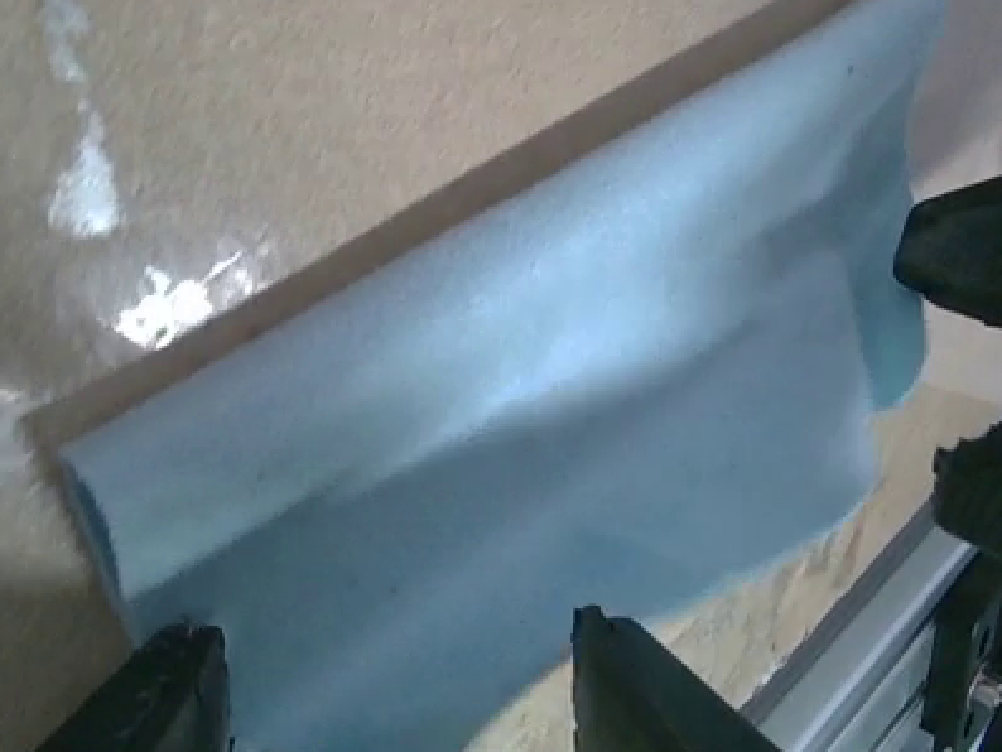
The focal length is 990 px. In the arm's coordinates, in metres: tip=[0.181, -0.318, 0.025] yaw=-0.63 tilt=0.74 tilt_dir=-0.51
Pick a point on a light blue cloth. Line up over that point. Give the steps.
Light blue cloth: pixel (607, 394)
Where the gripper would land: (314, 612)
Error right in the image ≈ 0.047 m
Error up in the image ≈ 0.011 m
Image right, in the arm's axes = (cos(yaw), sin(yaw)) = (cos(-0.63), sin(-0.63)) = (0.808, -0.589)
Image up, in the arm's axes = (-sin(yaw), cos(yaw)) = (0.589, 0.808)
Move = error right * image right + error up * image up = 0.047 * (0.808, -0.589) + 0.011 * (0.589, 0.808) = (0.044, -0.019) m
Target = tip + move = (0.181, -0.318) + (0.044, -0.019) = (0.225, -0.337) m
Length of the move = sqrt(0.044^2 + (-0.019)^2) = 0.048 m
Lined up before the move (within 0.02 m)? 0.048 >= 0.02, so no
